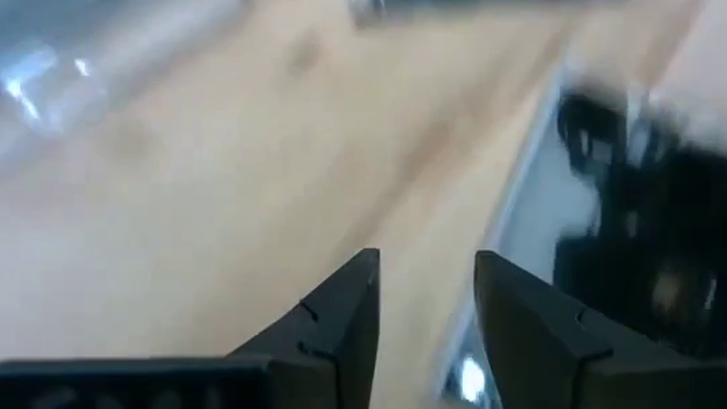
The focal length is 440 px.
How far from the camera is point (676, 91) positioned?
180 mm

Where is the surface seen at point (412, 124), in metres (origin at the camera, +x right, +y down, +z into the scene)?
(0.019, -0.031, 0.168)

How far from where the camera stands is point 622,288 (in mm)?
144

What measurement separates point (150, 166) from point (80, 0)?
8.5 cm

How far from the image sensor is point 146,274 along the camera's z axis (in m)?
0.14

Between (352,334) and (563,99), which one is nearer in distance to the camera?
(352,334)

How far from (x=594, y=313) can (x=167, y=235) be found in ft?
0.43

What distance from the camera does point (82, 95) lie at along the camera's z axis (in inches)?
6.66

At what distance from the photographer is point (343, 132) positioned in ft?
0.55

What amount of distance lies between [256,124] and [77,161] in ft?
0.21

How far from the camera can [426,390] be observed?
0.434ft

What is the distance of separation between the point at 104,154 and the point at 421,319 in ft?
0.41

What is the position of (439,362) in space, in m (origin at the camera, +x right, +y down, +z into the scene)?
(0.024, 0.049, 0.135)

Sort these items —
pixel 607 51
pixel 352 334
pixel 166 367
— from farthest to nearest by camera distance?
1. pixel 607 51
2. pixel 352 334
3. pixel 166 367

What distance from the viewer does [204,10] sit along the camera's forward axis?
0.19m

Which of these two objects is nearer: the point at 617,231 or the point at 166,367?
the point at 166,367

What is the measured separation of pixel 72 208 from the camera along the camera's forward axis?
0.15 meters

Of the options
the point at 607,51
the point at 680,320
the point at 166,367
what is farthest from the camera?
the point at 607,51

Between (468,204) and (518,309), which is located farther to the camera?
(468,204)

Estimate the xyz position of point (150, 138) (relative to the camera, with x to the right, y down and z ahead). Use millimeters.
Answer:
(-78, -24, 164)

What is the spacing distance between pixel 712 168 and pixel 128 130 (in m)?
0.23

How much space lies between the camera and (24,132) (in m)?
0.16

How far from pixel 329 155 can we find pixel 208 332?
0.07 metres
